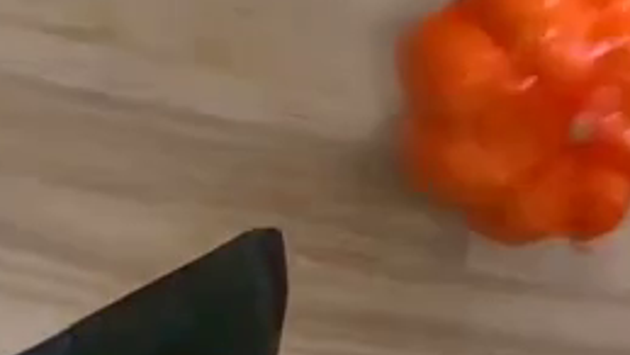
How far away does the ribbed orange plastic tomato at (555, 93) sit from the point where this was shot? 0.183 metres
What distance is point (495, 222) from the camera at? 0.200 metres
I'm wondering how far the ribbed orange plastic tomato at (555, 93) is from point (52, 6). 0.149 metres
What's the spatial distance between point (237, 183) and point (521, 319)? 0.097 metres
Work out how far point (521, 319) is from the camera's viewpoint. 0.244 metres
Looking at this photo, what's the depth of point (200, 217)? 0.245 metres
